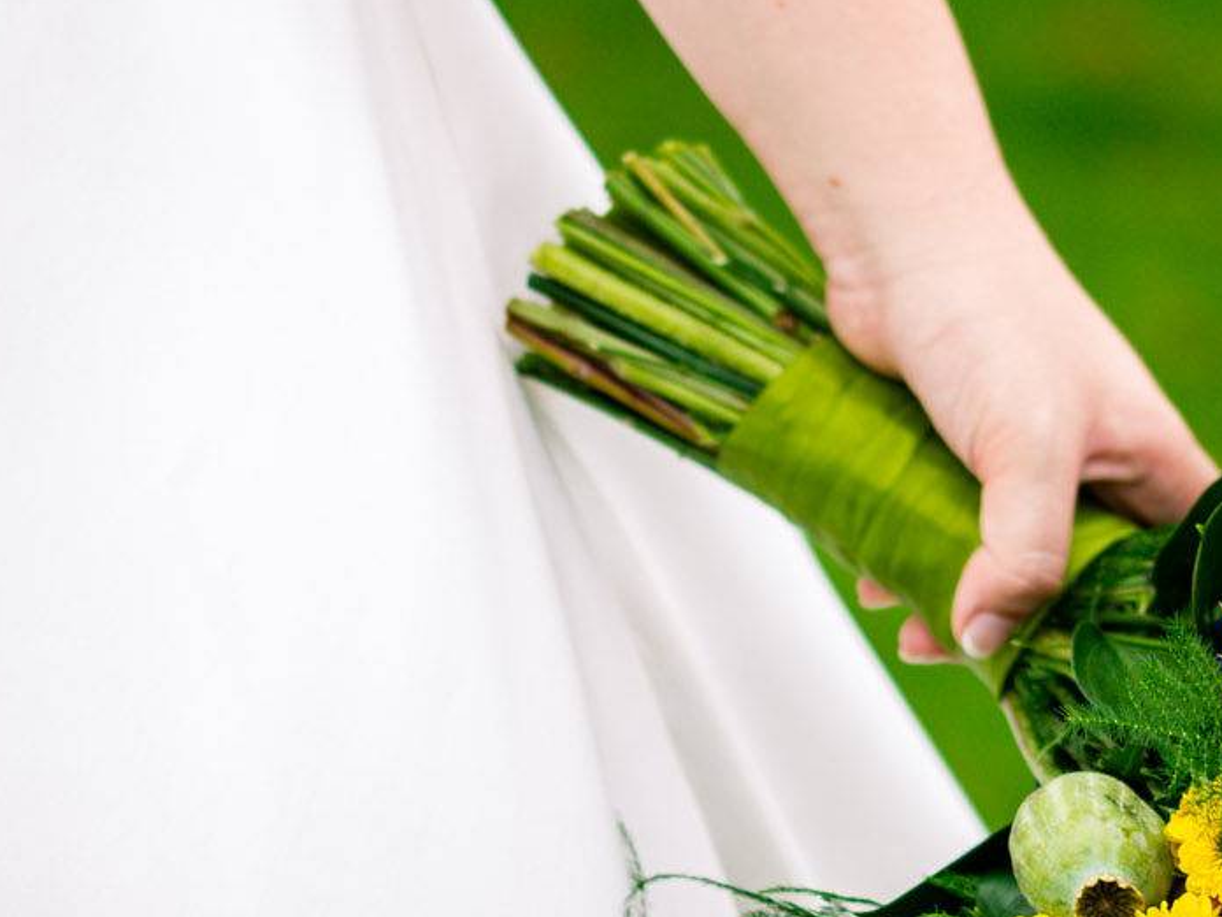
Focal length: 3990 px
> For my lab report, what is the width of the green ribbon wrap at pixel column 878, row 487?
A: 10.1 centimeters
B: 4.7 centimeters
B: 4.7 centimeters
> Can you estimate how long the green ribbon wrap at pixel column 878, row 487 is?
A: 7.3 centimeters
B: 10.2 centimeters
B: 10.2 centimeters
